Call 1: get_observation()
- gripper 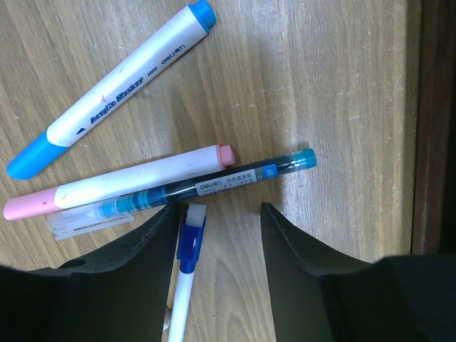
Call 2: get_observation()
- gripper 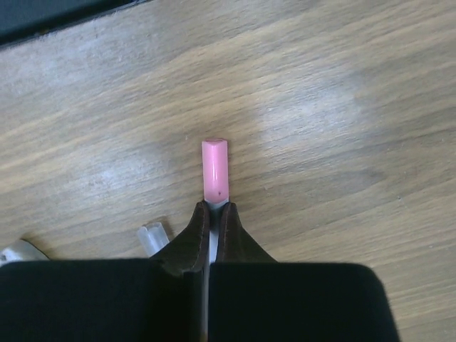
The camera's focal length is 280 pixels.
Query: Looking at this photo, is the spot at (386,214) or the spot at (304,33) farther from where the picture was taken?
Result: The spot at (386,214)
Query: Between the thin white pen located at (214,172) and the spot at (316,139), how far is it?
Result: 2.1 inches
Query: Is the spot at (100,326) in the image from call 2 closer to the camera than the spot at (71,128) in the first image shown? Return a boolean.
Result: True
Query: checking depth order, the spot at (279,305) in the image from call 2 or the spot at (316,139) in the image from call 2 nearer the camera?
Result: The spot at (279,305) in the image from call 2
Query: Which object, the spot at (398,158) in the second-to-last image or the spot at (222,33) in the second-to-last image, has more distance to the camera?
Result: The spot at (398,158) in the second-to-last image
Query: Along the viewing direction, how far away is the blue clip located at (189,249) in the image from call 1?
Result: 5.7 inches
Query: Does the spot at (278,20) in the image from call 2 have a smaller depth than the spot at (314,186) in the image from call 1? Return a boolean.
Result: True
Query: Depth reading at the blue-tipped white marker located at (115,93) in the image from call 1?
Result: 4.8 inches
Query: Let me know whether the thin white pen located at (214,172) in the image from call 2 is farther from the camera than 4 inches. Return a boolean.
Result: True
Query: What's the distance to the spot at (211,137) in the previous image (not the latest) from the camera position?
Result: 5.4 inches
